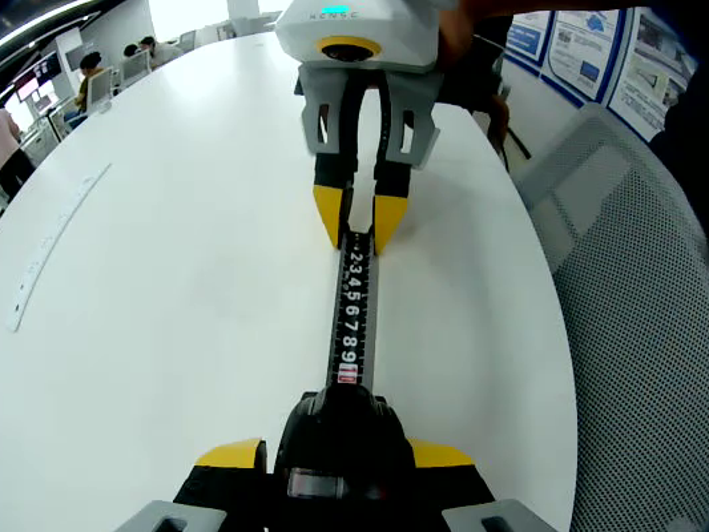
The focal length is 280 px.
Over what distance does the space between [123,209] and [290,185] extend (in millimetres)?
205

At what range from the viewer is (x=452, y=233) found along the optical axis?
0.751 ft

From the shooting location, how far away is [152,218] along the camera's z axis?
0.753ft

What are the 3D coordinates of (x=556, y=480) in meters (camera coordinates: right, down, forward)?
(0.143, 0.140, 0.113)

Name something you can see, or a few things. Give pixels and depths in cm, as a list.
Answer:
- black tape measure case [338,482]: 6.2 cm
- blade [351,311]: 17.6 cm

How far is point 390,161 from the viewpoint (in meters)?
0.168

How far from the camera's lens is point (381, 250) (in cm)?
20.1

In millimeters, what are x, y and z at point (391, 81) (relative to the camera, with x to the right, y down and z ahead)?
(22, -112, 143)

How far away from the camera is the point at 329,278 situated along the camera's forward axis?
19.6 cm

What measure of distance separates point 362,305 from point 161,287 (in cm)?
15.7

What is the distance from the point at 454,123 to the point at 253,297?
0.373m

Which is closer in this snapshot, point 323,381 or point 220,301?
point 323,381

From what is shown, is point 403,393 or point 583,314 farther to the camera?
point 583,314

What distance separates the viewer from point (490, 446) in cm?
13.3

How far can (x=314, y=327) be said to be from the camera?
6.84 inches

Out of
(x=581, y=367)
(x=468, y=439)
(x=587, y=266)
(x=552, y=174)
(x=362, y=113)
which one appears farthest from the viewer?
(x=362, y=113)

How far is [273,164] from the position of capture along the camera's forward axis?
0.901ft

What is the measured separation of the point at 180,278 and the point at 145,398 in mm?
95
